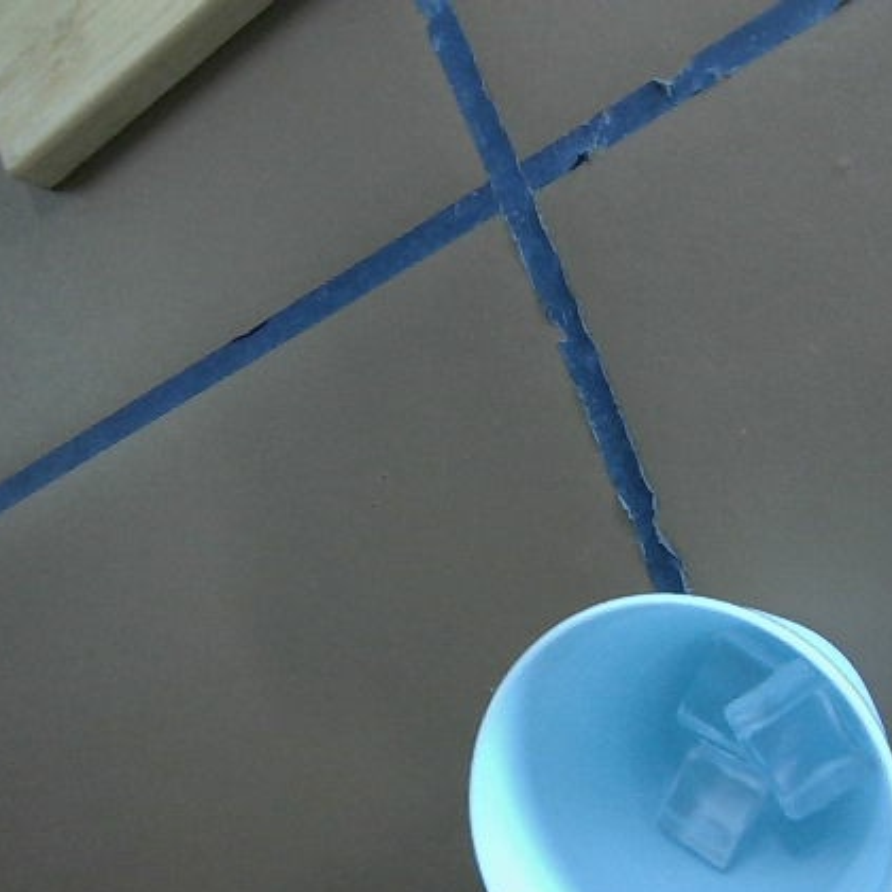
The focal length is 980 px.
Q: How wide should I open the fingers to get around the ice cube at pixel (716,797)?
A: 2.0 centimetres
